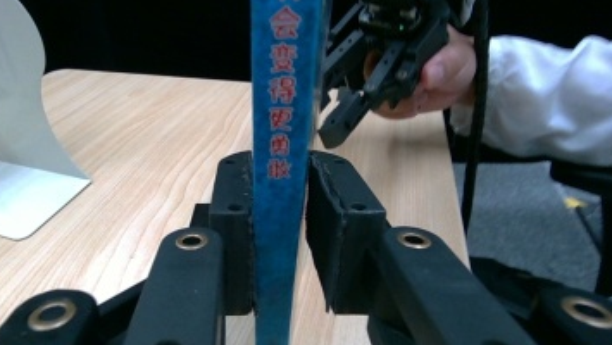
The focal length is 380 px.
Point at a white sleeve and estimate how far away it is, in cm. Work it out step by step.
Pixel: (554, 85)
Opposite edges: (552, 45), (552, 157)
Span in the image = 157 − 45 = 112 px
Physical span ≈ 10.3 cm
Distance = focal length × physical span ÷ span in the image = 380 × 10.3 ÷ 112 = 34.9 cm
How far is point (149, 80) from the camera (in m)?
0.564
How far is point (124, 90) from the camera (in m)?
0.535
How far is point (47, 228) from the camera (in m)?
0.306
